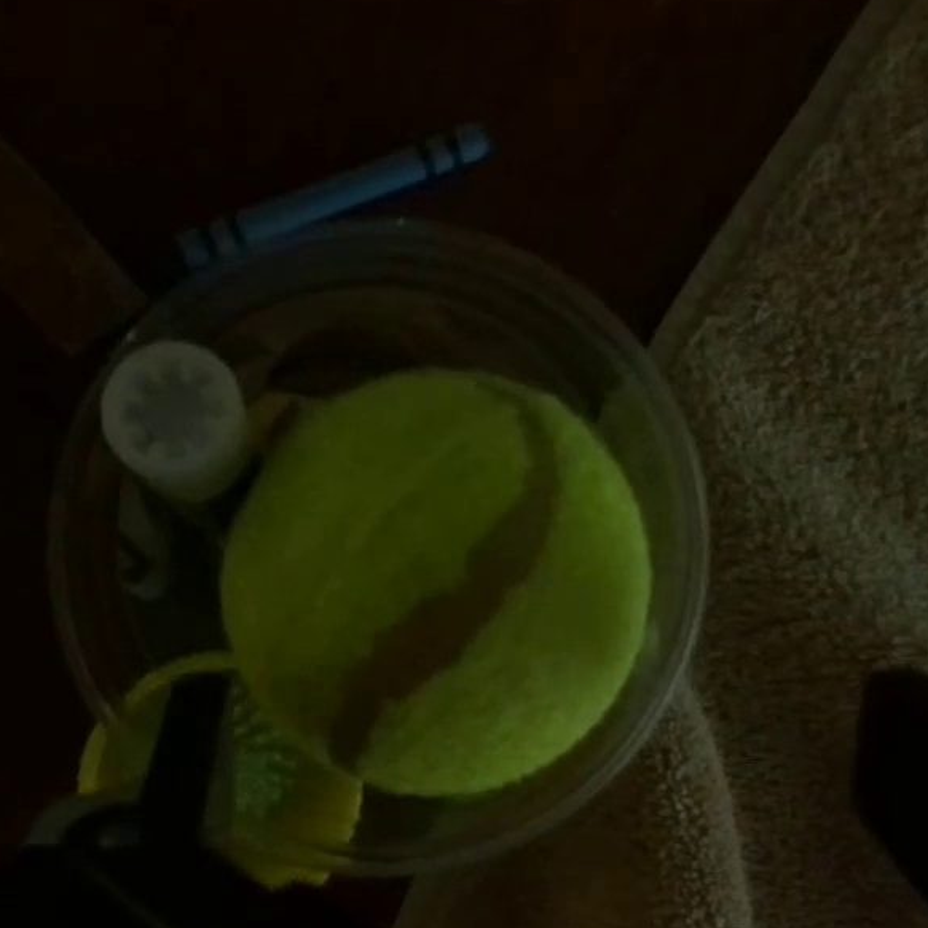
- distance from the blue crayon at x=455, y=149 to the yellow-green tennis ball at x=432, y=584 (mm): 150
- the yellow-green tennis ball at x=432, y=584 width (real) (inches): 2
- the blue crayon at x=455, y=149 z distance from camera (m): 0.26
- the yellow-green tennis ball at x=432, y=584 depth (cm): 15
